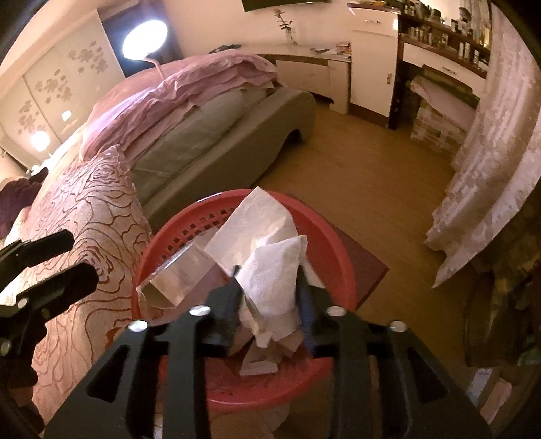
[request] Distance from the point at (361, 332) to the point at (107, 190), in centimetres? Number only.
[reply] 32.1
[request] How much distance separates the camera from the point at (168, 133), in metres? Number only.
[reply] 0.629
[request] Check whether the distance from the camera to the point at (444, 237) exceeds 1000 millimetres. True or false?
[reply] false
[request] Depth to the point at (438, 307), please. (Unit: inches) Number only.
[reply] 20.0
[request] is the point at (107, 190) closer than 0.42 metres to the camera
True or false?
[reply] true
